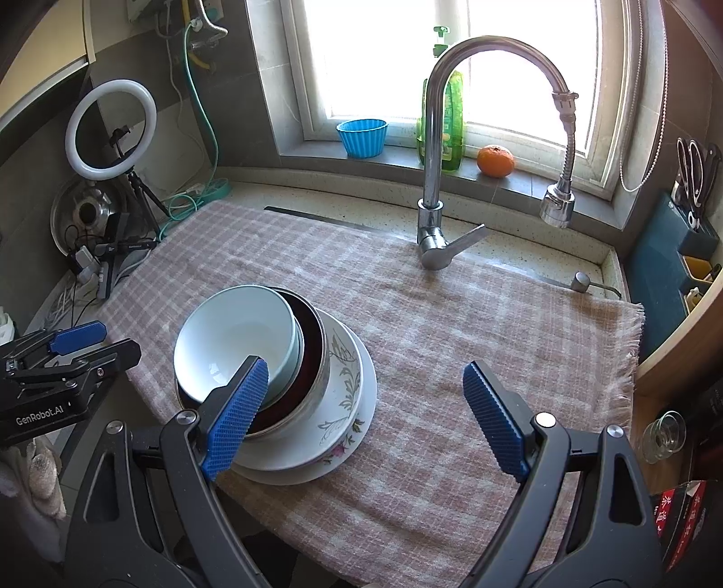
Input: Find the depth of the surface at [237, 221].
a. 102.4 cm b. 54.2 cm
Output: b
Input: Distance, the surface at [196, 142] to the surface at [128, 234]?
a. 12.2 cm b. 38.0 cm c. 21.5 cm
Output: b
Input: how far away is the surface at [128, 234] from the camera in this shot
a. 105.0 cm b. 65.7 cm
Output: b
